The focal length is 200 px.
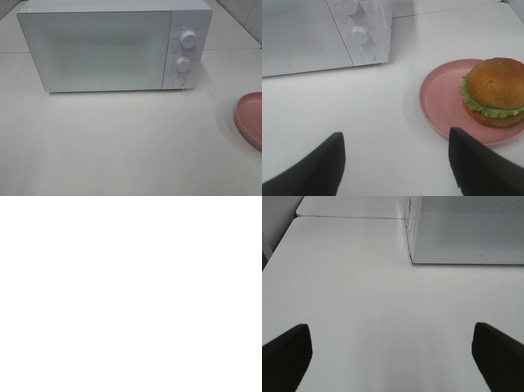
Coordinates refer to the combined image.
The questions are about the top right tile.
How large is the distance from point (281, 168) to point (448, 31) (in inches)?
20.90

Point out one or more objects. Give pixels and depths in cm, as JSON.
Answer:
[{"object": "pink plate", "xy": [441, 102], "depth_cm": 43.0}, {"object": "burger", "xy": [495, 92], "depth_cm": 32.2}]

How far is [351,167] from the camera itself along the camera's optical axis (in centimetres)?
37.1

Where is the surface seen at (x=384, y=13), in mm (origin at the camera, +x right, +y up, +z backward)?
(-22, 191, -511)

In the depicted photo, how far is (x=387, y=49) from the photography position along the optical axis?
51.5cm

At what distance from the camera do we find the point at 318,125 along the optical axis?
1.450ft

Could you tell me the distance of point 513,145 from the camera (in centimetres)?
35.5

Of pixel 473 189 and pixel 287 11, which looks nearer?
pixel 473 189

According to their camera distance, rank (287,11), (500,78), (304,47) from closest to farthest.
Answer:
1. (500,78)
2. (287,11)
3. (304,47)

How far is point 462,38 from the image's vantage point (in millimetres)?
562

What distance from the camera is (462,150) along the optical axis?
99 mm

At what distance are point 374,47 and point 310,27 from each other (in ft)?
0.475

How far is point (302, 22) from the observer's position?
17.29 inches

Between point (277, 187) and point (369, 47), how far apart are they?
0.438m

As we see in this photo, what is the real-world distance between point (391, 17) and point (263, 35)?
346 mm

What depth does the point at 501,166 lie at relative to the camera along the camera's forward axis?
76mm

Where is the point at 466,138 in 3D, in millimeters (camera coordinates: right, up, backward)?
(36, -24, -102)

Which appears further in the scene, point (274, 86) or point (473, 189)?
point (274, 86)
